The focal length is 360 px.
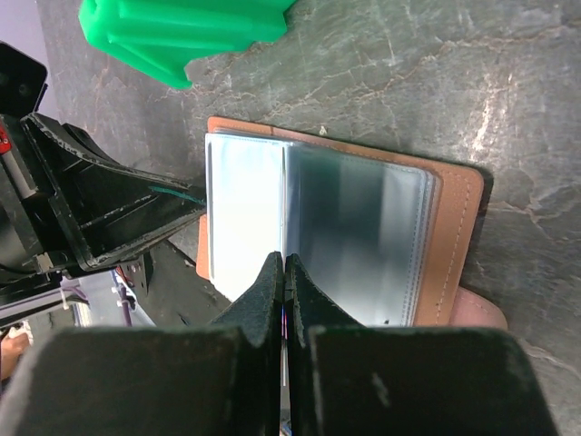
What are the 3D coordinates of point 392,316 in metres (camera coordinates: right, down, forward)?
(0.042, 0.040, 0.145)

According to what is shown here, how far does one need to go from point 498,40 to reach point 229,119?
0.139m

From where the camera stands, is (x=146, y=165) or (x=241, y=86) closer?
(x=241, y=86)

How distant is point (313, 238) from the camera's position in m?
0.168

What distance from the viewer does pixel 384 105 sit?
130 millimetres

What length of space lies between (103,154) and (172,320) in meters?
0.169

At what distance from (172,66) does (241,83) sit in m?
0.037

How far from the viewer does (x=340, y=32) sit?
0.136 metres

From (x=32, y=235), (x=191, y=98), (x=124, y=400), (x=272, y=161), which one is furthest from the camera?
(x=191, y=98)

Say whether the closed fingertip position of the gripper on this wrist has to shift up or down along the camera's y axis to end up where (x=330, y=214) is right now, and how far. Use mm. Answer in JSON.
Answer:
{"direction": "up", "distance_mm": 20}

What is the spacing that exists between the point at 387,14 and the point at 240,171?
0.328 feet

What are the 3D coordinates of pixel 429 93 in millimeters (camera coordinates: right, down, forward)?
(46, -42, 117)

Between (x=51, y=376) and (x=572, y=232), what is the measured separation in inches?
4.68

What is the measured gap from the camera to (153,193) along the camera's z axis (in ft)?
0.720

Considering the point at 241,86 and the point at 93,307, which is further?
the point at 93,307

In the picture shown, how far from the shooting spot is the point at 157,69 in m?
0.157

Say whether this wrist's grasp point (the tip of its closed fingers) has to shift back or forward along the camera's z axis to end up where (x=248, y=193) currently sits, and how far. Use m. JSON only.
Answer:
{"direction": "forward", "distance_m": 0.037}

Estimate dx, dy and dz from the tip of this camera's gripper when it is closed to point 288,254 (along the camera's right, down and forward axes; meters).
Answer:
(0.002, 0.000, 0.026)

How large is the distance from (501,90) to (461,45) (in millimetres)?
18

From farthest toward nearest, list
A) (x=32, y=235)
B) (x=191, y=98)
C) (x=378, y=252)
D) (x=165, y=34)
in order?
(x=191, y=98), (x=32, y=235), (x=378, y=252), (x=165, y=34)

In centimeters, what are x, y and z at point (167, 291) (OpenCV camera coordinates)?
(-11.5, 6.8, 33.5)

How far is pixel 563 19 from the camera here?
0.088 meters

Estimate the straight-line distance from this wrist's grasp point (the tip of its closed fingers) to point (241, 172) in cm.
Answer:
6.1

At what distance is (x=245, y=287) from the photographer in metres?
0.205

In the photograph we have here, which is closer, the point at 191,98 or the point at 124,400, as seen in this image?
the point at 124,400

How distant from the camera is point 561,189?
96mm

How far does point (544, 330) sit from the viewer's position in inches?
4.21
